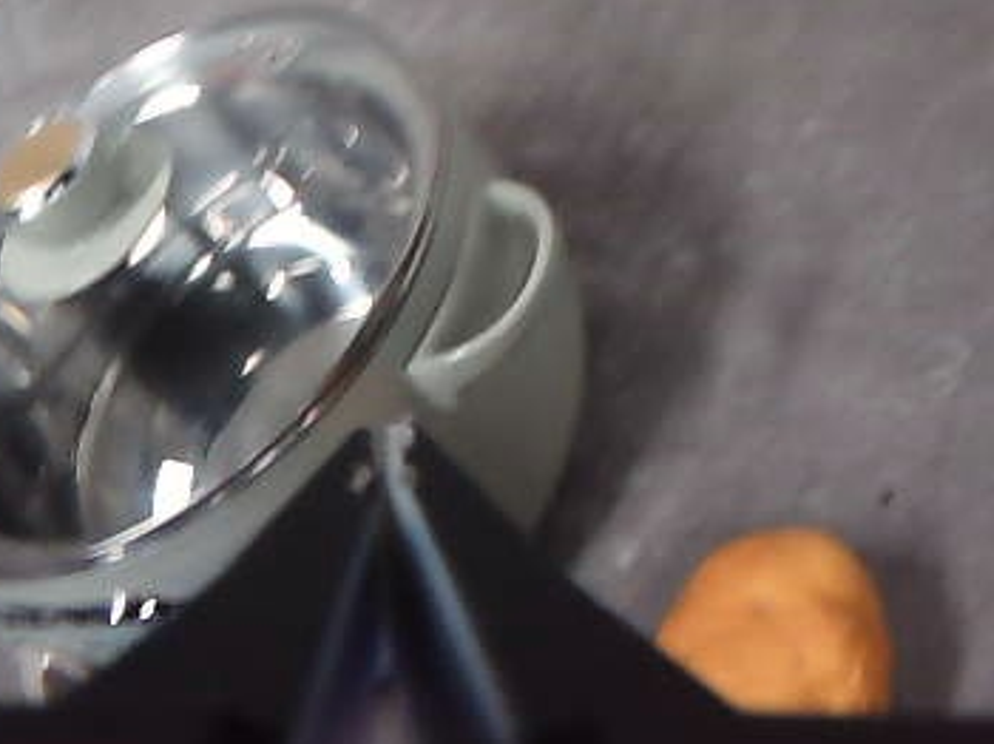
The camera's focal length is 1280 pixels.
- side-to-side offset of the lid from fingertips
Give it in metres. No need to be exact. Use a full sentence.
- Seen from the wrist camera, the lid is offset from the fingertips by 0.10 m left.
- The lid — how far ahead of the fingertips along the approach axis? Give it in metres. No need to be exact. Use a full sentence.
- Along the gripper's pointing direction, the lid lies ahead of the fingertips by 0.37 m.
